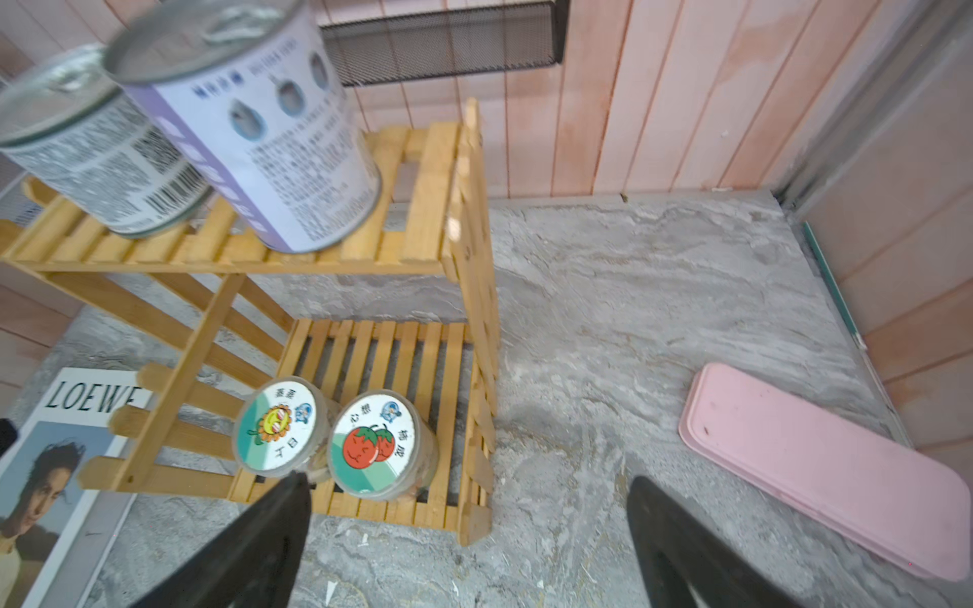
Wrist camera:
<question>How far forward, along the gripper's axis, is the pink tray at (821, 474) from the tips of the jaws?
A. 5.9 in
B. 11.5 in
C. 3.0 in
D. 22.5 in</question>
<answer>A. 5.9 in</answer>
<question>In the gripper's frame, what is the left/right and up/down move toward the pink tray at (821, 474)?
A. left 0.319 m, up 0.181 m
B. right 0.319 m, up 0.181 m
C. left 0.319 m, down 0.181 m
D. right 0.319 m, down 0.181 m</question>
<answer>D. right 0.319 m, down 0.181 m</answer>
